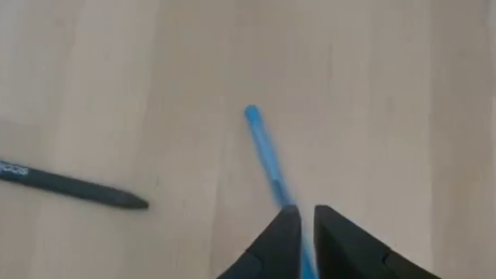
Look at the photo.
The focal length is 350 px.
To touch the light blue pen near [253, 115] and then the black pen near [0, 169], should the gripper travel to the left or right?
left
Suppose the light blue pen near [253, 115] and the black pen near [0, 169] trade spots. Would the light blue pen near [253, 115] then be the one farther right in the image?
no
